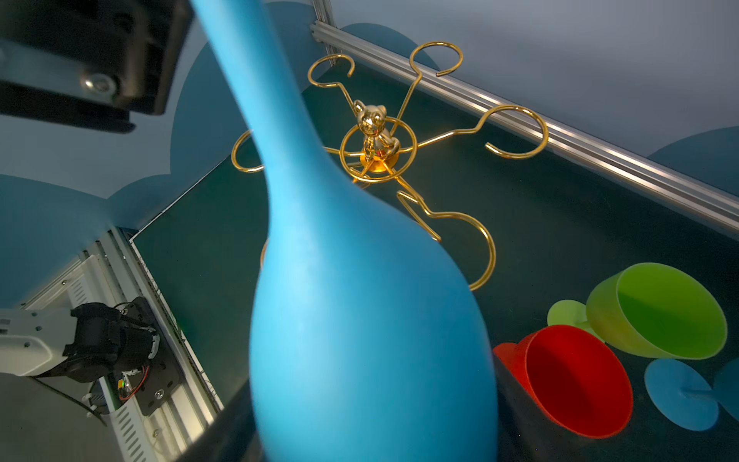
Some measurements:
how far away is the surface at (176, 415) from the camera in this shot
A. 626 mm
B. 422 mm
B
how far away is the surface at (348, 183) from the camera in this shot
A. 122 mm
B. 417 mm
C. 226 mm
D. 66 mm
D
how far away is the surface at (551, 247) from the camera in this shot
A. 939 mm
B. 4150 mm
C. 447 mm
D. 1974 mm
C
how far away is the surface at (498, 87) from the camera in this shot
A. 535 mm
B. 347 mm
A
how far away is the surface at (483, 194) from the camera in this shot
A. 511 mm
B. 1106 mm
A
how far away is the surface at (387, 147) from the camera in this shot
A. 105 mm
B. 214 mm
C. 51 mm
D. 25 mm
B
